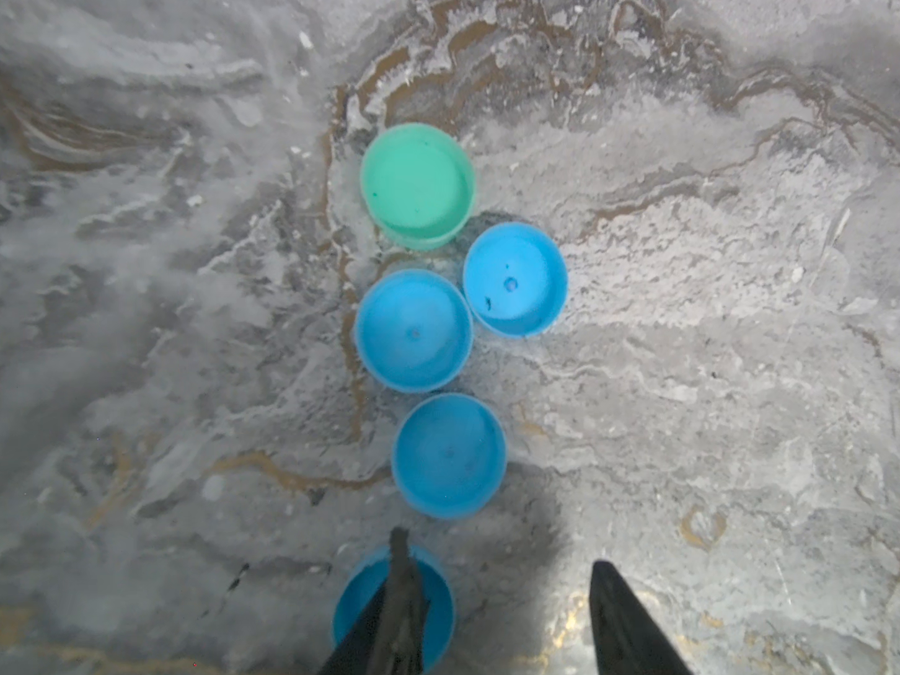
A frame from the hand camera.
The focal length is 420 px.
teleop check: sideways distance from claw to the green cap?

Left by 2.0 cm.

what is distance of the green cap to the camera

9.8 cm.

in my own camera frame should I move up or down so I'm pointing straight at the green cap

Up.

